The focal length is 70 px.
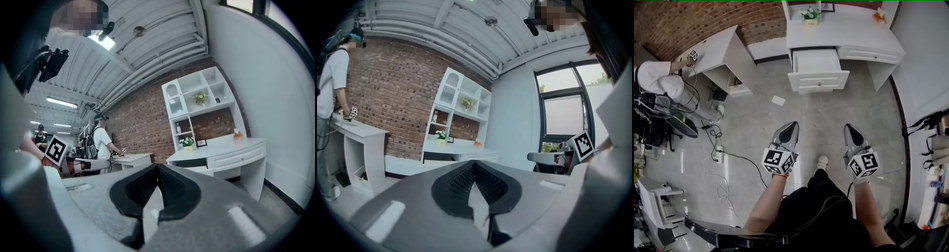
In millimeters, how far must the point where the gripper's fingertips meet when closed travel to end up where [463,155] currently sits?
682

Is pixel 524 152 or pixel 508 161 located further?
pixel 508 161

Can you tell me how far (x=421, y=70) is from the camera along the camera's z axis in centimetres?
97.6

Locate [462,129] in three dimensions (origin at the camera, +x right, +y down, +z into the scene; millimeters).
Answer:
(-228, 97, 1472)

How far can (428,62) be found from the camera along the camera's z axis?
1.029 meters

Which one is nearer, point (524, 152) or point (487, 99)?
point (524, 152)

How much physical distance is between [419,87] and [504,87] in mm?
1824

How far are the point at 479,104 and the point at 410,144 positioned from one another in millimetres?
1410

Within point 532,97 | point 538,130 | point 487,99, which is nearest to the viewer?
point 538,130

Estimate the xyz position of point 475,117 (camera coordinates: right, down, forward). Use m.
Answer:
(0.016, -0.131, 1.294)

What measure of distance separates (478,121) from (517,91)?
1.057 m

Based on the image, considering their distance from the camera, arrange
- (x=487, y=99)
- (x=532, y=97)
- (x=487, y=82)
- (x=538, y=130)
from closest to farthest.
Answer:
1. (x=538, y=130)
2. (x=532, y=97)
3. (x=487, y=99)
4. (x=487, y=82)

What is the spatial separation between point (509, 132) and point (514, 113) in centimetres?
39.1

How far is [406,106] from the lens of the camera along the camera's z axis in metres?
0.892

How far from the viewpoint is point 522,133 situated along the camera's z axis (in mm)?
1146

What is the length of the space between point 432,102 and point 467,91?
0.701 m

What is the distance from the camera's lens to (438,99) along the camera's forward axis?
899mm

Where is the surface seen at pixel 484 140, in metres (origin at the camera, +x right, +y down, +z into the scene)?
(0.185, 0.307, 1.382)

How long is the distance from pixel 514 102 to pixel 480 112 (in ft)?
2.467

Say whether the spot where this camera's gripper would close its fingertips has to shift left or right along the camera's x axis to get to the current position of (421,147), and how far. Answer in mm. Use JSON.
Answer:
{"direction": "left", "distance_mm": 857}

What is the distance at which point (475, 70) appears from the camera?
1697 millimetres

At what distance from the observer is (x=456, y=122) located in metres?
1.391

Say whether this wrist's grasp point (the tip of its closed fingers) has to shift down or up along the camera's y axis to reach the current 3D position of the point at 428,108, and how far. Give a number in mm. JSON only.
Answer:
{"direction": "up", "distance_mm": 315}

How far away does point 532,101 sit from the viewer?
43.29 inches

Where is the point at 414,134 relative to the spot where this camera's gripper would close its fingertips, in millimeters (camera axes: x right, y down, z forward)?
(-934, 99, 861)

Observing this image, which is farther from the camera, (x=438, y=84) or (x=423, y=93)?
(x=438, y=84)

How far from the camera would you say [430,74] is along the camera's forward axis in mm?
1087
